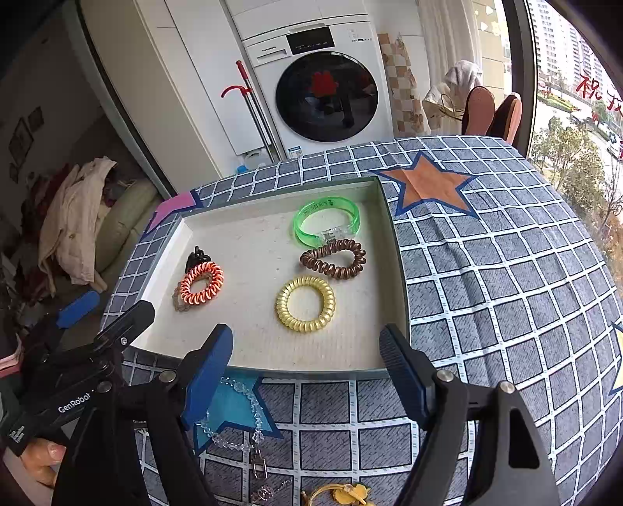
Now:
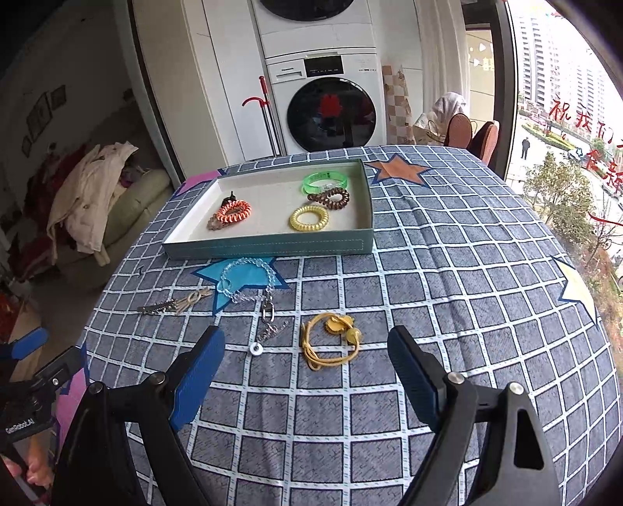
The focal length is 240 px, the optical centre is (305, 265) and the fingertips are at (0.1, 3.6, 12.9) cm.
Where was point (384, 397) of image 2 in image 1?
out of view
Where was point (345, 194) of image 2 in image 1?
[358, 249]
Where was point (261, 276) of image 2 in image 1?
[244, 409]
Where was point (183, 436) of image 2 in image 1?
out of view
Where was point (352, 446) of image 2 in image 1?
out of view
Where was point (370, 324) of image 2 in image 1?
[390, 490]
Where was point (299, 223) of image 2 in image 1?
[290, 316]
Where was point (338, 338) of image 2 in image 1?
out of view
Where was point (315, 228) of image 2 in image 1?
[316, 327]
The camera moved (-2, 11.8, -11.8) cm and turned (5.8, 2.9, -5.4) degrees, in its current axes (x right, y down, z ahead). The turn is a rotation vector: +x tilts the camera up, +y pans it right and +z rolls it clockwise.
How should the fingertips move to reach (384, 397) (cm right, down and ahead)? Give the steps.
Same point in image 1: out of view, so can't triangulate
Depth ≈ 15.8 cm
Right of the camera ≈ 6.2 cm
Down from the camera ≈ 10.2 cm
Offset = (right, down, depth) − fingertips = (6.2, 10.2, 15.8) − (0.1, 3.6, 12.9) = (6.1, 6.6, 2.9) cm
Between the fingers? no
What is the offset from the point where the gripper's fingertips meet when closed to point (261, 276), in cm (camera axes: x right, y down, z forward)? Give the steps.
Same point in image 1: (244, 409)
Lens distortion: too large to triangulate
Depth ≈ 27.0 cm
Right of the camera = (x − centre x) × depth / focal length = (261 − 305) × 27.0 / 240 = -5.0 cm
Down from the camera = (y − centre y) × depth / focal length = (276 − 265) × 27.0 / 240 = 1.2 cm
Offset = (right, down, depth) − fingertips = (-5.0, 1.2, 27.0) − (0.1, 3.6, 12.9) = (-5.1, -2.4, 14.1) cm
Between the fingers? no
